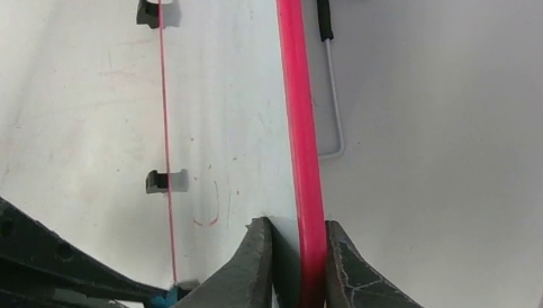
What's the camera depth reading for point 404,206? 36.7 cm.
what depth is point 81,43 at 49.1 cm.
What's the depth of point 219,278 in this frame? 9.7 cm.
What's the 3D distance point 112,18 to point 197,11? 25.3 cm.
Quick one: point 351,178 or point 361,295, which is farther out from the camera? Point 351,178.
What's the distance to point 112,18 from the camera position? 48.4 cm.
